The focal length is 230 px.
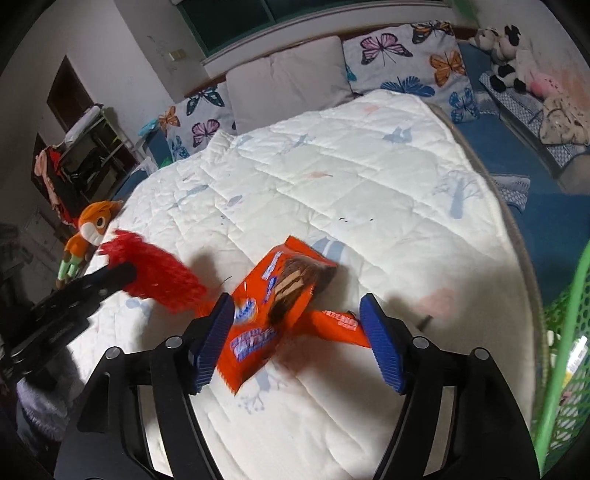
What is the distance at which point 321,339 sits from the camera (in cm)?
14.1

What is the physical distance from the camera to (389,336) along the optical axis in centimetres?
7.9

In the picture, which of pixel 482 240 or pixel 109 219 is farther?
pixel 109 219

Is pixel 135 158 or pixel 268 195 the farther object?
pixel 135 158

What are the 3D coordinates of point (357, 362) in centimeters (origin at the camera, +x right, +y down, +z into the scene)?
(3.7, 7.7, 12.3)

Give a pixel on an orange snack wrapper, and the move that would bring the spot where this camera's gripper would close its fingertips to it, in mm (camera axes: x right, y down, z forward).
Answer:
(273,307), offset (-16, 6, 7)

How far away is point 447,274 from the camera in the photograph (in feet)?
0.43

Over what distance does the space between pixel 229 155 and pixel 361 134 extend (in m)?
0.24

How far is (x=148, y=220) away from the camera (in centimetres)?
37.2

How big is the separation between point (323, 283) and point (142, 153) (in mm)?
1870

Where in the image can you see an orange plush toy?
[89, 236]

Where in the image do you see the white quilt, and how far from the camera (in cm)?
[332, 185], 23.2 cm

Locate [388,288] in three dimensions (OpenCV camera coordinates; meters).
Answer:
(0.063, 0.035, 0.144)

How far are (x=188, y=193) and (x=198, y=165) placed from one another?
0.10 metres

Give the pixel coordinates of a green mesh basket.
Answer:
(564,362)

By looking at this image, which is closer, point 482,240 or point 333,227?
point 482,240

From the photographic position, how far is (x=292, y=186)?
25.5 centimetres

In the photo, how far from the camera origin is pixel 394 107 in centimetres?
29.7

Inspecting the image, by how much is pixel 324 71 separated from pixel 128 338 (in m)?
1.02

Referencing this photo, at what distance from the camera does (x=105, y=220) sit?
0.47 meters

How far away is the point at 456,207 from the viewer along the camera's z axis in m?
0.16
